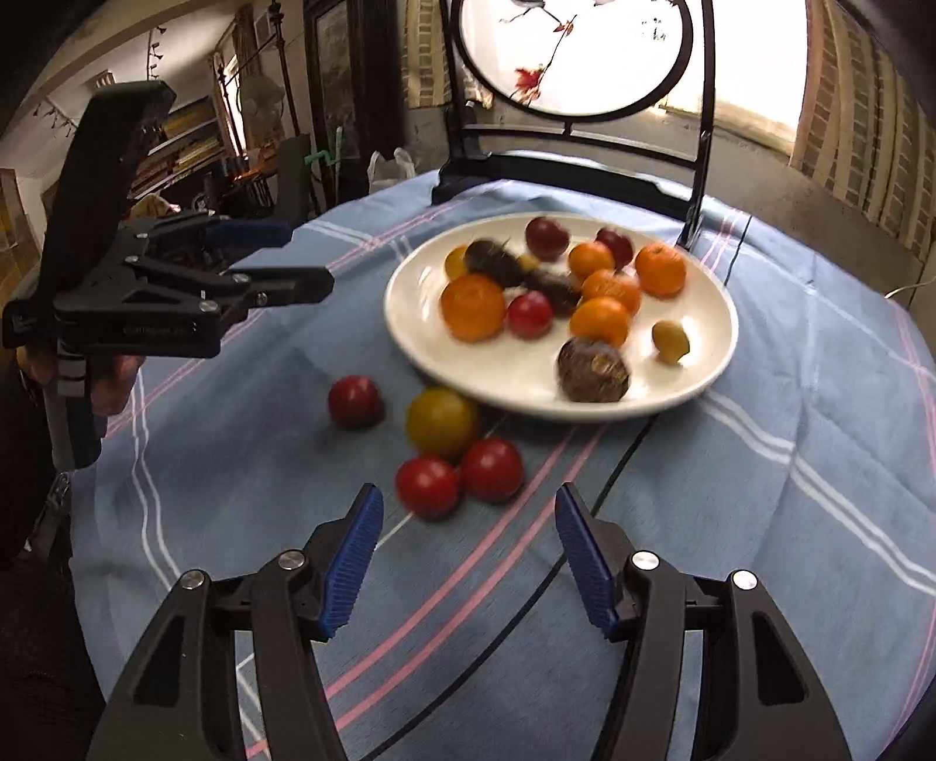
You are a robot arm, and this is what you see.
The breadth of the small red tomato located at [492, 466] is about 28 mm.
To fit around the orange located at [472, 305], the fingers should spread 41 mm.
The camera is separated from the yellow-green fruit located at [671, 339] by 195 mm.
